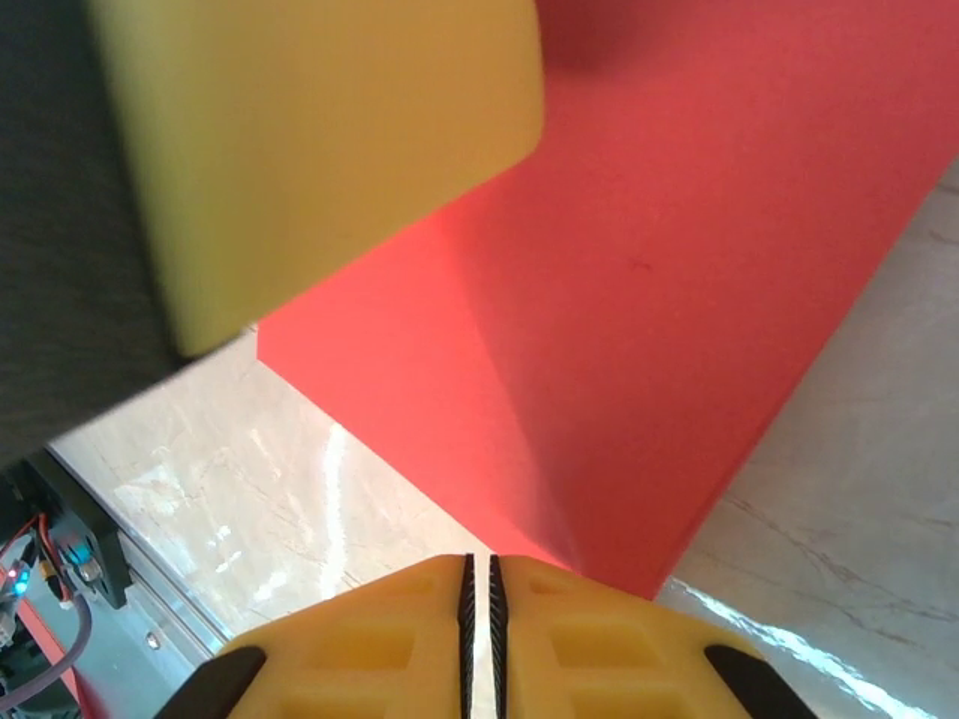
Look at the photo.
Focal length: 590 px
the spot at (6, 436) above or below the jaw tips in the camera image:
above
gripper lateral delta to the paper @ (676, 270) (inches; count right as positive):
0.9
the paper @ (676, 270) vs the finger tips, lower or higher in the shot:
higher
